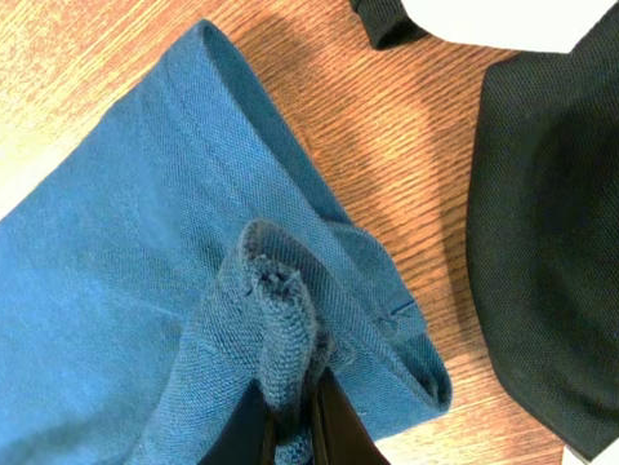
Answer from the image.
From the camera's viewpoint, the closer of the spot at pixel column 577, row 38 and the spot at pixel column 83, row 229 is the spot at pixel column 577, row 38.
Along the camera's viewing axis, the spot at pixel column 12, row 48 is 211mm out.
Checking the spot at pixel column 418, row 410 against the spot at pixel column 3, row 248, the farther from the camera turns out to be the spot at pixel column 3, row 248.
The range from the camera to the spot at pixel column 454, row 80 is 153mm.
